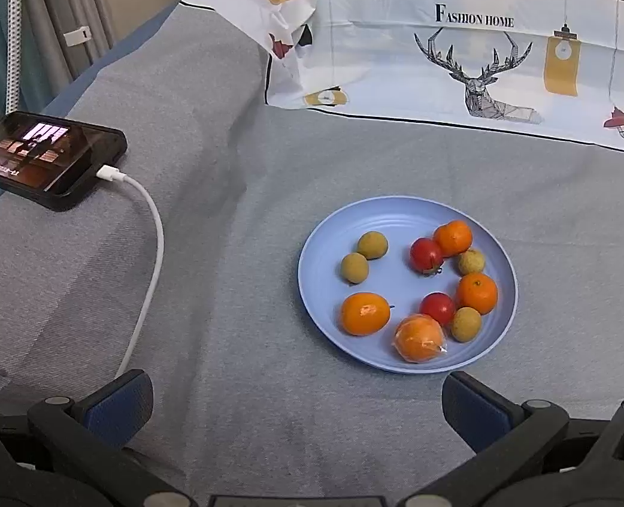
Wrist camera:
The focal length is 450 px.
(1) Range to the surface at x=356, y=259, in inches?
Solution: 15.2
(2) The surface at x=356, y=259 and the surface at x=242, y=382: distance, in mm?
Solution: 142
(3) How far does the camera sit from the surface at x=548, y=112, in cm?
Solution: 57.6
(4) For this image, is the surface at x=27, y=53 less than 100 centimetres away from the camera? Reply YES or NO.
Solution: YES
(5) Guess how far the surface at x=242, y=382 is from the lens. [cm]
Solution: 33.4
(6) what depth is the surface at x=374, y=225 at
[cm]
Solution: 42.8
